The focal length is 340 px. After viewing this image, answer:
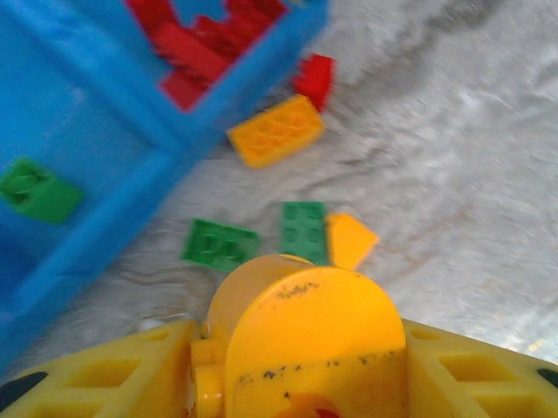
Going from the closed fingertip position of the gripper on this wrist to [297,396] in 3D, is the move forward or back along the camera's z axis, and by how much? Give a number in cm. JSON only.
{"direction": "back", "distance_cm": 2.6}

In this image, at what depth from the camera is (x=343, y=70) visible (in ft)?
0.950

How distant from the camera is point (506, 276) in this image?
234mm

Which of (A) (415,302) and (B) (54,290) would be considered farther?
(A) (415,302)

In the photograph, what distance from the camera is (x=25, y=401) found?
55mm

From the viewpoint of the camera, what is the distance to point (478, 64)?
28.1 cm

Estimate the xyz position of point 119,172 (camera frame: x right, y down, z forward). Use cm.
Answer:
(-13.4, -3.0, 27.7)

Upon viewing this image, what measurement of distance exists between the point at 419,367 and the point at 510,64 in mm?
306

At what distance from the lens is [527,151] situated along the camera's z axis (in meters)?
0.257

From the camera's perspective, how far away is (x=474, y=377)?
2.76 inches

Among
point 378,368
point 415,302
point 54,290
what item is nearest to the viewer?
point 378,368

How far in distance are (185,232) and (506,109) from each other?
0.270 m

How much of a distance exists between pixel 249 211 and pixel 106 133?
0.467ft

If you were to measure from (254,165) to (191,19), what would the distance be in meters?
0.169

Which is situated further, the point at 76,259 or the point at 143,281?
the point at 143,281

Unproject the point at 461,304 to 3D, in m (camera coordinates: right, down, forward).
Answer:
(0.122, 0.065, 0.232)

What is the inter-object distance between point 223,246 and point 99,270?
0.090 meters

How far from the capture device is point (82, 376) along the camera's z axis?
2.57 inches

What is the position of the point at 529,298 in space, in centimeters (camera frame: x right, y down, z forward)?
(16.7, 6.0, 23.0)

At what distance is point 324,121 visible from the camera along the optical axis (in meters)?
0.278

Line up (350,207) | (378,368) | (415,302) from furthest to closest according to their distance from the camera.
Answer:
(350,207)
(415,302)
(378,368)

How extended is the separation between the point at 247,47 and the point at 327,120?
0.084m

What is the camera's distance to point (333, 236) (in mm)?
221

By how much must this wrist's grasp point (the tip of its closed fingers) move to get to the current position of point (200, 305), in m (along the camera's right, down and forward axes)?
(-0.061, 0.034, 0.154)

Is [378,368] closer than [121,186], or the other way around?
[378,368]

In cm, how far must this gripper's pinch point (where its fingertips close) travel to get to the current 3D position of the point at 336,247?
13.0

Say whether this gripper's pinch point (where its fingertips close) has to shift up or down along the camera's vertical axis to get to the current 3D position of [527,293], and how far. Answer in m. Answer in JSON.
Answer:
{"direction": "down", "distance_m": 0.023}
